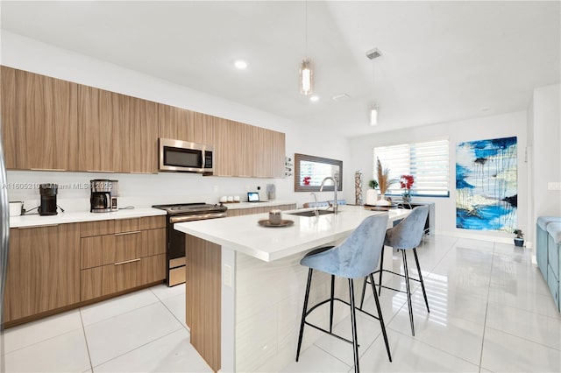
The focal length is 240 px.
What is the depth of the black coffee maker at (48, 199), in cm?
230.9
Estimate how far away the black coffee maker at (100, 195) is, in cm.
262.5
